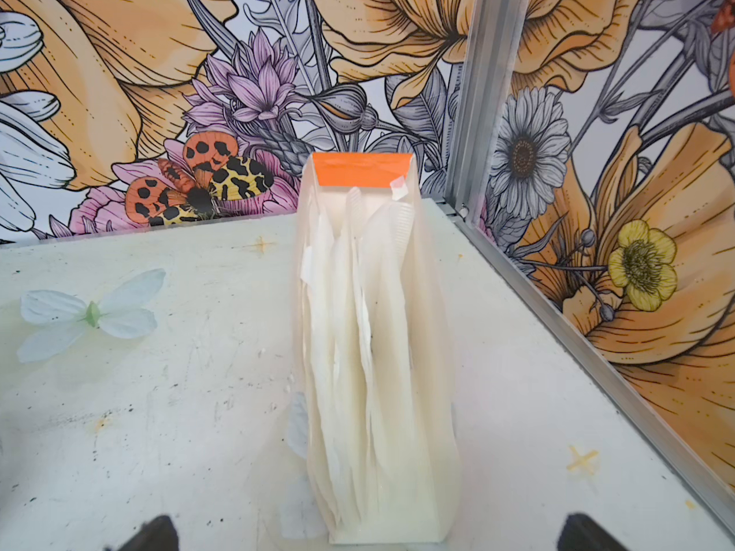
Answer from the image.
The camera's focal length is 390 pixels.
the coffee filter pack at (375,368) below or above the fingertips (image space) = above
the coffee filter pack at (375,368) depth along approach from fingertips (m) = 0.070
